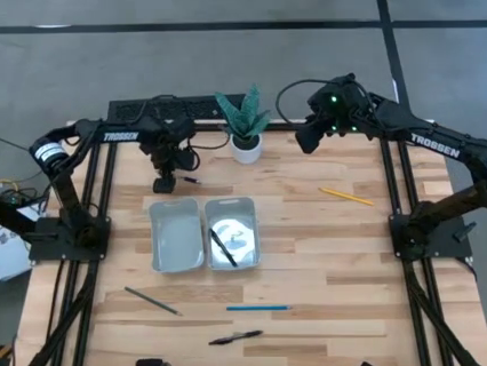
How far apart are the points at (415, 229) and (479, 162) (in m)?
0.305
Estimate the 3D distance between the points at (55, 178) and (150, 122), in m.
0.257
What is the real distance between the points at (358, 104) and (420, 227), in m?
0.371
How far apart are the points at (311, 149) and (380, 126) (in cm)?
17.7
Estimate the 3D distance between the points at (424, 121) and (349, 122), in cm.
15.1
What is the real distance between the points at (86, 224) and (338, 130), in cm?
66.0
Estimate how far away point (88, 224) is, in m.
0.926
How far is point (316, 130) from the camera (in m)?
0.870
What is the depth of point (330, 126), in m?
0.846
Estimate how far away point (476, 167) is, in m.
0.663
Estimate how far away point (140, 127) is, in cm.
85.2
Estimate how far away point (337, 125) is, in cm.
82.6
